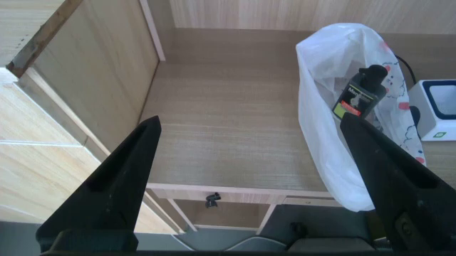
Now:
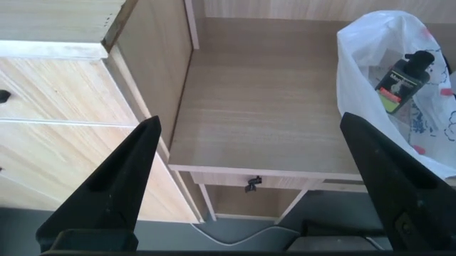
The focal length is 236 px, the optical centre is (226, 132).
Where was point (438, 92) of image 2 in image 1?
[396, 106]
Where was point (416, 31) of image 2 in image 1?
[375, 44]
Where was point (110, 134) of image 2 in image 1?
[54, 153]
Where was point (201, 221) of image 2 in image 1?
[180, 232]
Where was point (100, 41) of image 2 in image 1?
[6, 65]
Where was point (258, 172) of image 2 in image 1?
[214, 189]
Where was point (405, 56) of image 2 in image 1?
[359, 70]
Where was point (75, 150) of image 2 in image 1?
[25, 167]
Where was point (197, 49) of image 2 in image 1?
[163, 60]
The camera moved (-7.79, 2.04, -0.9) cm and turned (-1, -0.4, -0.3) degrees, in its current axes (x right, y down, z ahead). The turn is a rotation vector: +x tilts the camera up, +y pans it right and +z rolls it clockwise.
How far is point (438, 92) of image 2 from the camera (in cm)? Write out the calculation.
Same point in image 1: (396, 106)
Lens distortion: small
Corrected for the turn = (396, 106) rotated by (1, 0.4, 0.3) degrees = (399, 103)
Parallax in x = 399 − 438 = -39 px
Pixels from centre = 399 − 226 = 173 px
Depth = (focal length × move right − pixels from centre × move ahead) / parallax = (236 × (-7.79) − 173 × (-0.9)) / (-39) = (-1838.44 − (-155.7)) / (-39) = -1682.74 / (-39) = 43.1 cm
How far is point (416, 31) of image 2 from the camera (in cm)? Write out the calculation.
Same point in image 1: (375, 44)
Lens distortion: small
Corrected for the turn = (375, 44) rotated by (1, 0.4, 0.3) degrees = (379, 40)
Parallax in x = 379 − 416 = -37 px
Pixels from centre = 379 − 226 = 153 px
Depth = (focal length × move right − pixels from centre × move ahead) / parallax = (236 × (-7.79) − 153 × (-0.9)) / (-37) = (-1838.44 − (-137.7)) / (-37) = -1700.74 / (-37) = 46.0 cm
